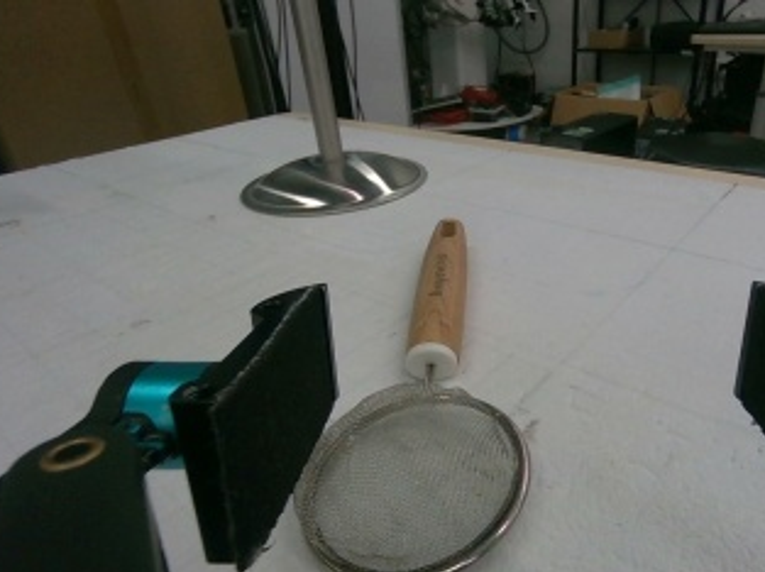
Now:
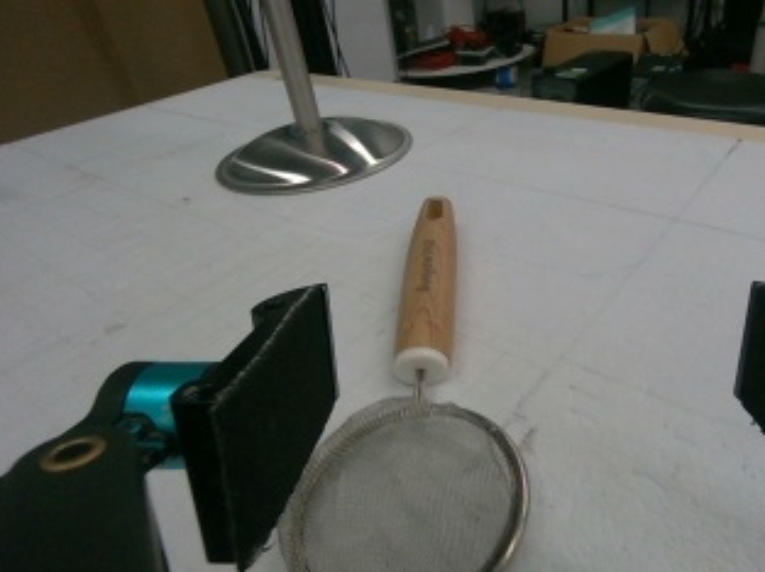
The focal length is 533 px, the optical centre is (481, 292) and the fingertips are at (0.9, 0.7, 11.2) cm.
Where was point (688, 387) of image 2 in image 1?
[682, 390]
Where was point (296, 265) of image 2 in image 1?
[314, 275]
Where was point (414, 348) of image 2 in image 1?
[426, 343]
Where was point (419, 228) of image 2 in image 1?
[432, 244]
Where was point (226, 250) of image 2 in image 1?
[247, 261]
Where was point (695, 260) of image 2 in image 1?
[691, 283]
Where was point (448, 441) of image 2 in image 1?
[455, 424]
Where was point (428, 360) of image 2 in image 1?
[439, 354]
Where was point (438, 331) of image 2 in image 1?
[448, 330]
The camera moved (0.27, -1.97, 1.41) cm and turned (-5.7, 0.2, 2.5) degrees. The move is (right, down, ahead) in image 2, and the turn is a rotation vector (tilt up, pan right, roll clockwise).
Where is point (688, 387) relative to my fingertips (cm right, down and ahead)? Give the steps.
Same point in image 1: (682, 390)
Lens distortion: small
Corrected for the turn = (682, 390) rotated by (5.7, -0.2, -2.5) degrees = (680, 327)
Shift in y = 327 − 387 = -60 px
Pixels from centre = 327 − 292 = 35 px
Depth = (focal length × move down − pixels from centre × move ahead) / shift = (533 × (-1.97) − 35 × 1.41) / (-60) = (-1050.01 − 49.35) / (-60) = -1099.36 / (-60) = 18.3 cm
Right of the camera = (x − centre x) × depth / focal length = (688 − 481) × 18.3 / 533 = 7.1 cm
Down from the camera = (y − centre y) × depth / focal length = (387 − 292) × 18.3 / 533 = 3.3 cm
From the fingertips = (right, down, depth) − fingertips = (7.1, 3.3, 18.3) − (0.9, 0.7, 11.2) = (6.2, 2.6, 7.1) cm
Between the fingers? no
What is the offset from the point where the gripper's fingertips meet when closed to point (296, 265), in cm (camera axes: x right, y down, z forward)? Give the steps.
Same point in image 1: (314, 275)
Lens distortion: small
Corrected for the turn = (314, 275) rotated by (5.7, -0.2, -2.5) degrees = (309, 229)
Shift in y = 229 − 265 = -36 px
Pixels from centre = 229 − 292 = -63 px
Depth = (focal length × move down − pixels from centre × move ahead) / shift = (533 × (-1.97) − (-63) × 1.41) / (-36) = (-1050.01 − (-88.83)) / (-36) = -961.18 / (-36) = 26.7 cm
Right of the camera = (x − centre x) × depth / focal length = (296 − 481) × 26.7 / 533 = -9.3 cm
Down from the camera = (y − centre y) × depth / focal length = (265 − 292) × 26.7 / 533 = -1.4 cm
From the fingertips = (right, down, depth) − fingertips = (-9.3, -1.4, 26.7) − (0.9, 0.7, 11.2) = (-10.2, -2.1, 15.5) cm
Between the fingers? no
